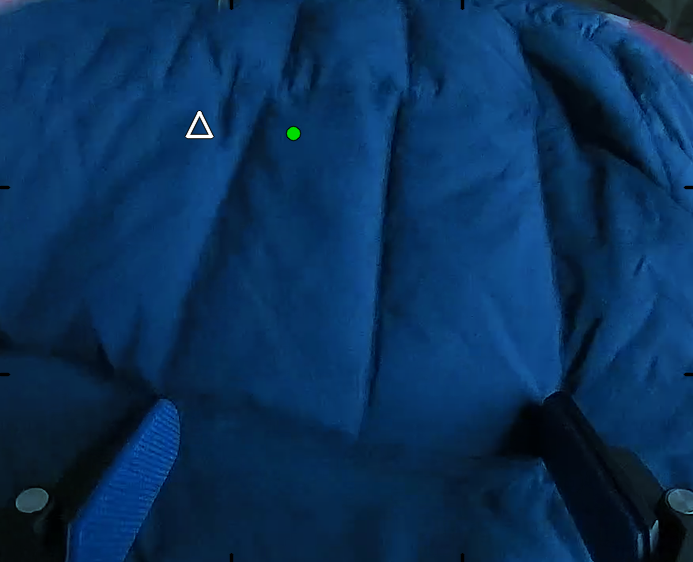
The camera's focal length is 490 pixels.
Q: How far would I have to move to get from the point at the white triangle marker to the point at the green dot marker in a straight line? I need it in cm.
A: 3.6 centimeters.
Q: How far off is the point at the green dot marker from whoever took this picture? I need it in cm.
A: 16.1 centimeters.
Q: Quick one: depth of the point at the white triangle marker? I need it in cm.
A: 16.5 centimeters.
